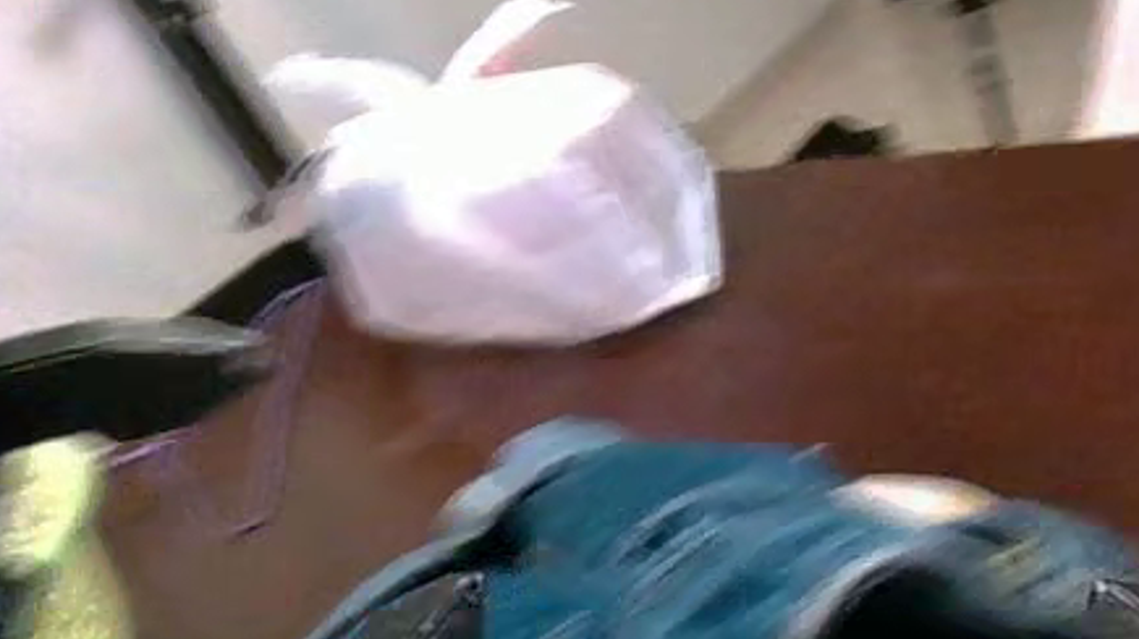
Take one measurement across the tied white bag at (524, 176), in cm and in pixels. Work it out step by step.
Physical size ~ 21.2 cm
Opposite edges: (314, 231), (684, 136)
Size in pixels = sqrt((684 - 314)**2 + (231 - 136)**2) = 382 px
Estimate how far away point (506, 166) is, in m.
0.511
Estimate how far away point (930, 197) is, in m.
0.532
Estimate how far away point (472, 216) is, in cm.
52.4
